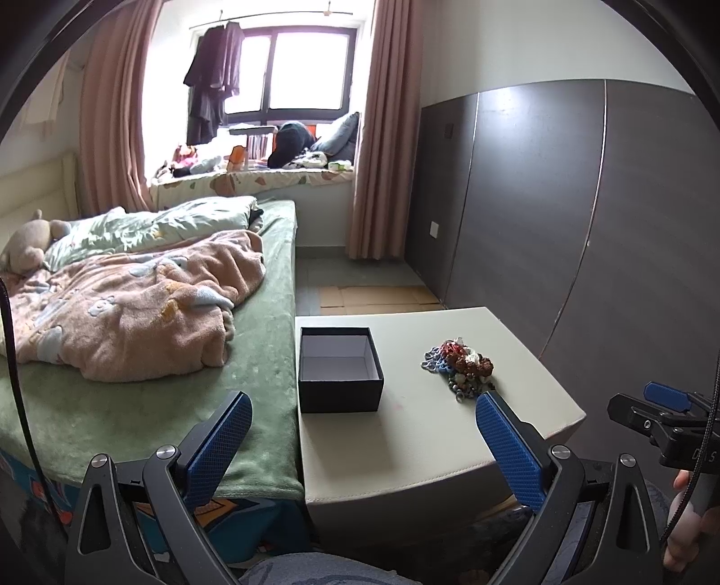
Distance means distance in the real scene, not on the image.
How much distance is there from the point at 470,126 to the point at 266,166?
1503 mm

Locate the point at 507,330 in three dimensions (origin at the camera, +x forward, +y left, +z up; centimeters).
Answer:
(54.8, -31.7, -3.7)

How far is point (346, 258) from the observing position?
6.731 feet

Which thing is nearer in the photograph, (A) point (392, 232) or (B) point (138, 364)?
(B) point (138, 364)

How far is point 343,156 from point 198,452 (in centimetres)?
212.0

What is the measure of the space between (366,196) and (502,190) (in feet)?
3.145

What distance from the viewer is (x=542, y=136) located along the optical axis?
2.225ft

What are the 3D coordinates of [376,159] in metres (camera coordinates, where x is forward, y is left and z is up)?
(1.582, -0.093, 0.984)

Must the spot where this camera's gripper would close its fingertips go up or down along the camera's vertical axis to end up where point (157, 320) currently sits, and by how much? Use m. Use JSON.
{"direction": "up", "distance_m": 0.024}

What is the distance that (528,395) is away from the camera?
1.262 feet

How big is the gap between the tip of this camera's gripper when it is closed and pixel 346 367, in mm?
299

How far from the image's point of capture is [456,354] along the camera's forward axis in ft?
1.339

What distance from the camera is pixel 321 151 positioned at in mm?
1834

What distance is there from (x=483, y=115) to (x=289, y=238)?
106.4 cm

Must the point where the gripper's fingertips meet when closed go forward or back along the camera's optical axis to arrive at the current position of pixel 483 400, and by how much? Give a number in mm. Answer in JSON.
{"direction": "back", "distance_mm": 28}

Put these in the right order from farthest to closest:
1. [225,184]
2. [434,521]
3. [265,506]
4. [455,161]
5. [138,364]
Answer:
[225,184] → [455,161] → [434,521] → [138,364] → [265,506]

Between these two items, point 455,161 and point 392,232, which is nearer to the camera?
point 455,161

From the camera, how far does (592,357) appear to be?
0.601m

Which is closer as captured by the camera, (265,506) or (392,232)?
(265,506)

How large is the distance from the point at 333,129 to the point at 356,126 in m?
0.214

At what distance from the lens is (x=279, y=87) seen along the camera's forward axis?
6.498 feet

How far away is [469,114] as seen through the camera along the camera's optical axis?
3.499 feet

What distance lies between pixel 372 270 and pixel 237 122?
2086 mm

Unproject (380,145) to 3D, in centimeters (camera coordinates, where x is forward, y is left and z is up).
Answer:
(154.7, -11.3, 107.7)

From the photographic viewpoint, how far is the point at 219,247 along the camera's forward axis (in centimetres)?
60.1

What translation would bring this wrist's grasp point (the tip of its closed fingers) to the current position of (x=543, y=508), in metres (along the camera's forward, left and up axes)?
(-0.088, -0.043, -0.012)

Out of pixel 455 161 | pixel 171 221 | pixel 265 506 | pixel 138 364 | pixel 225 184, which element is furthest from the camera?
pixel 225 184
